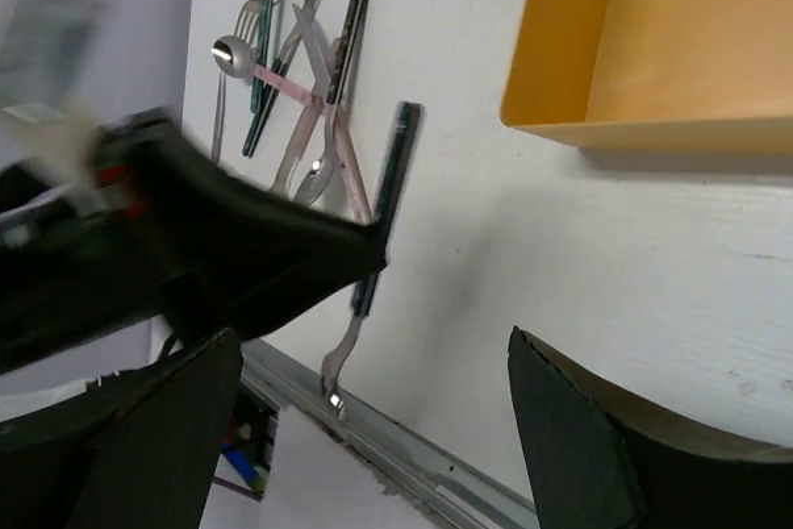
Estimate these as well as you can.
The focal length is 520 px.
the yellow tray near x=646, y=54 forward separation from the fingertips along the gripper's pointing direction ... 162 mm
lateral gap from the jaws to the yellow tray near x=646, y=54 ... Right by 127 mm
